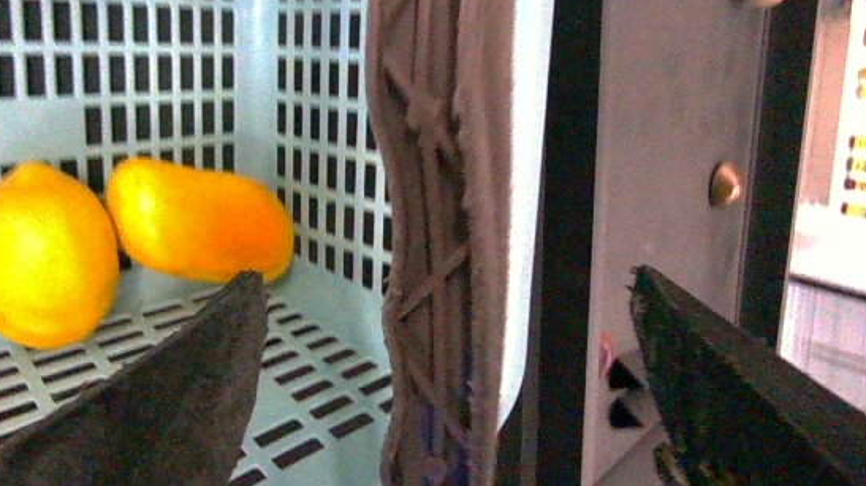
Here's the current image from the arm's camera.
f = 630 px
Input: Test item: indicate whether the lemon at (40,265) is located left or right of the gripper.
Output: left
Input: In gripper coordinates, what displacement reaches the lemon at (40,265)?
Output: 16.2 cm left, then 11.3 cm down, then 14.2 cm forward
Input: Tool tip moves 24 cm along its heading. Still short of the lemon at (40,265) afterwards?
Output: no
